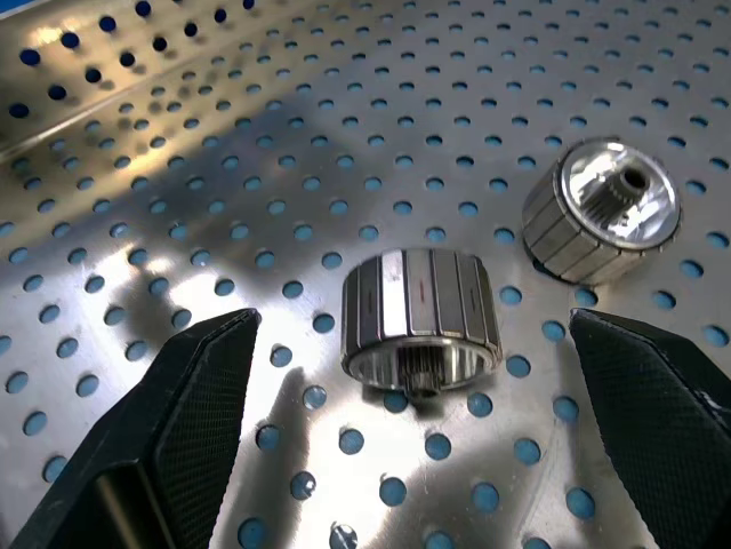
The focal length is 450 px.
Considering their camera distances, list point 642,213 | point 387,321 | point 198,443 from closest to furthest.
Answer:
point 198,443 < point 387,321 < point 642,213

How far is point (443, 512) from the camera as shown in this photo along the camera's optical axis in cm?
10.2

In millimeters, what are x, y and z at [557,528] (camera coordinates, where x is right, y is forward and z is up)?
(45, 98, -56)

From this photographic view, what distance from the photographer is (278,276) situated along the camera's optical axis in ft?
0.450

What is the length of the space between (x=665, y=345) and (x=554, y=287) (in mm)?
55

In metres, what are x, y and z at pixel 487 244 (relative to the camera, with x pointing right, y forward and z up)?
(0.040, 0.137, 0.010)

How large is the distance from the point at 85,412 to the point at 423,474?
0.089 m

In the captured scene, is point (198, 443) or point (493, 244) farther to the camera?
point (493, 244)

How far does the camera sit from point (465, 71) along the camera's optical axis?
181 millimetres

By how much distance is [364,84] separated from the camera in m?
0.182

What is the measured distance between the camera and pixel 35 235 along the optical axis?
15.3 centimetres

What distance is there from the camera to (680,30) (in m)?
0.188

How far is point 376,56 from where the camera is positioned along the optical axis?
0.191 m

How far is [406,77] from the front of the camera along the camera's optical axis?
0.598 ft

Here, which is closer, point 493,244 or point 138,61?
point 493,244

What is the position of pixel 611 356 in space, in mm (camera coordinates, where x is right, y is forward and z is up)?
(49, 86, -16)

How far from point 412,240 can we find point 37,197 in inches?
5.38

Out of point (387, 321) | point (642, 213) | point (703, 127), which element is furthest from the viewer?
point (703, 127)

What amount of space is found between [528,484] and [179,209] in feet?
0.436

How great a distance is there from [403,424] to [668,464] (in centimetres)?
5.7

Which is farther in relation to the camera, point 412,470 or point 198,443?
point 412,470

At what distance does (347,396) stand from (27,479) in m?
0.081

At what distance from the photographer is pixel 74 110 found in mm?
184
